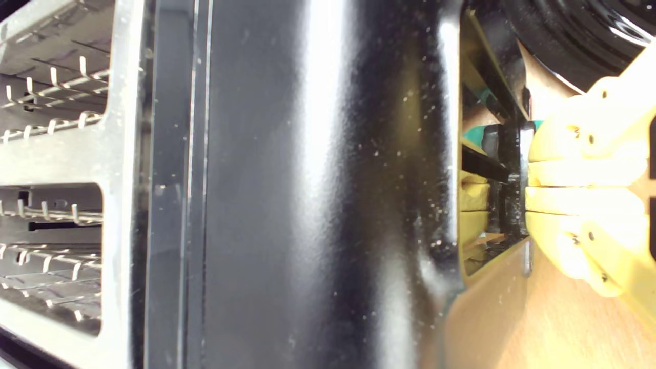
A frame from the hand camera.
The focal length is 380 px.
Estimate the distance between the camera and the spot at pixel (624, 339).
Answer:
0.255 metres
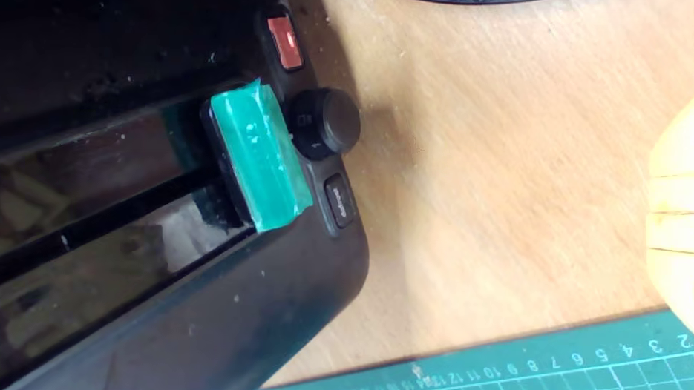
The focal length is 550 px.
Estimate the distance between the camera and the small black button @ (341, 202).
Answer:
0.313 metres
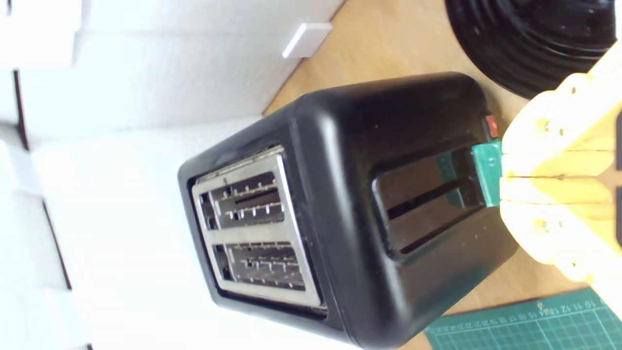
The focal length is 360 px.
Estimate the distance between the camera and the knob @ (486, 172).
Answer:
0.368 metres
